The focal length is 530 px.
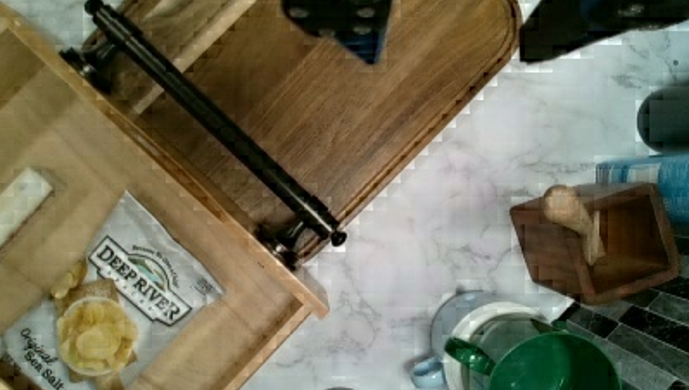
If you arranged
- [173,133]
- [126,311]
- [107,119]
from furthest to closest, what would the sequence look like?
[173,133], [126,311], [107,119]

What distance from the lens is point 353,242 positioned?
1.836 ft

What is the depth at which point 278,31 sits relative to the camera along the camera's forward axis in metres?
0.542

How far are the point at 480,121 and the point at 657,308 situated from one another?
0.240m

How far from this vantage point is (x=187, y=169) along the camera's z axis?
0.465 m

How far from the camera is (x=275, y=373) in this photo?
21.86 inches

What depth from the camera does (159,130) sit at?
532 mm

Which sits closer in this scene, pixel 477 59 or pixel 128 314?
pixel 128 314

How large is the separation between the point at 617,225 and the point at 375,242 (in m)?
0.242

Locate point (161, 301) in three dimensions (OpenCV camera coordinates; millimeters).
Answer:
(-166, 96, 486)

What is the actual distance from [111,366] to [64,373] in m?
0.038

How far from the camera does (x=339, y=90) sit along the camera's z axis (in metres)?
0.545

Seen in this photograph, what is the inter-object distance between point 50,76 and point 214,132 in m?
0.182

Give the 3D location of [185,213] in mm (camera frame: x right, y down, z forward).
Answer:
(-155, 18, 521)

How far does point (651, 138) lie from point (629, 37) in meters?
0.111

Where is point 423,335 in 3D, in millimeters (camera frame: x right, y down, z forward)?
(84, 149, 564)

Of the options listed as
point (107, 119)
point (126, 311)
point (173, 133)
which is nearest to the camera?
point (107, 119)

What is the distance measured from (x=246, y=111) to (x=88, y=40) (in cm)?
16.7

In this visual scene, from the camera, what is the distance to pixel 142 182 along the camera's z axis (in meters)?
0.519

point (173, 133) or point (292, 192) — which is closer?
point (292, 192)

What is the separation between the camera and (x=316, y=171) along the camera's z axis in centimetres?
54.5

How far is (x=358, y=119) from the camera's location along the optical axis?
546mm

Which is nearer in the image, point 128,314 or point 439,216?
point 128,314
